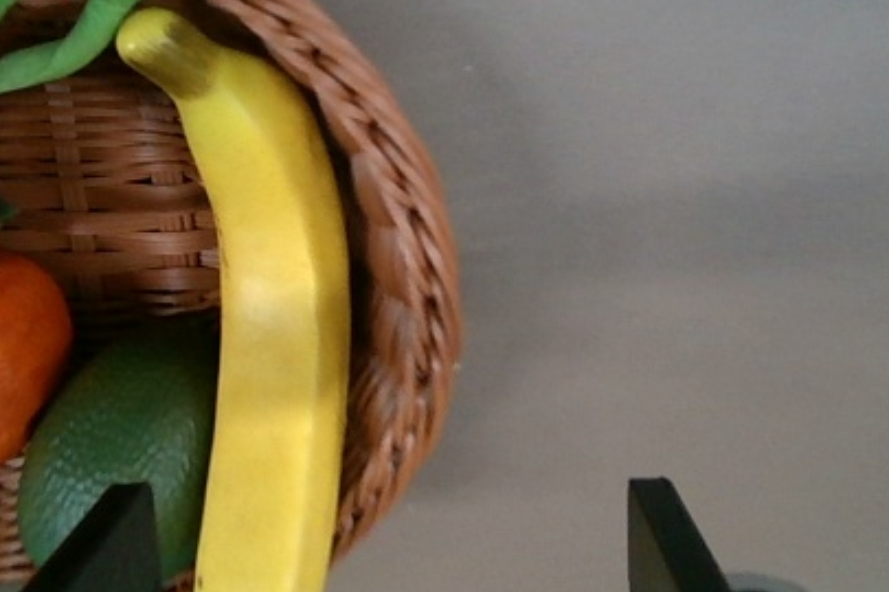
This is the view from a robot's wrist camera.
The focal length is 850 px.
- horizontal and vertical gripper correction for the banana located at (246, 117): left: 43 millimeters, then up: 72 millimeters
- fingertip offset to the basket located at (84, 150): left: 108 millimeters, then up: 60 millimeters, then forward: 124 millimeters
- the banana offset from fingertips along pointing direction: 77 millimeters
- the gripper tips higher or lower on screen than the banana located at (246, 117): lower
